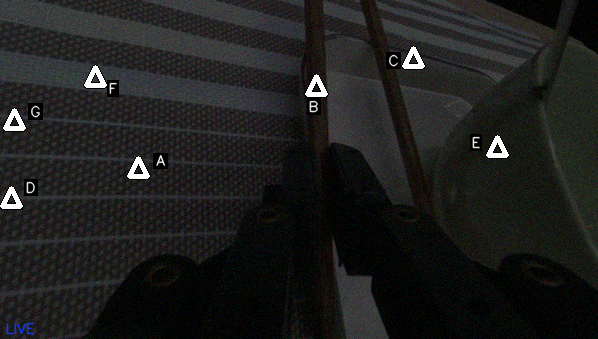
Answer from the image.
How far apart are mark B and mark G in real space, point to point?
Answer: ~96 mm
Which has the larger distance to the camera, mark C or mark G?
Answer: Mark C
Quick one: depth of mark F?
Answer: ~106 mm
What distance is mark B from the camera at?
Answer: ~114 mm
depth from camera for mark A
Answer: ~102 mm
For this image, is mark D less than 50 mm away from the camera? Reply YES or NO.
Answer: NO
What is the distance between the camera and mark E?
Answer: ~98 mm
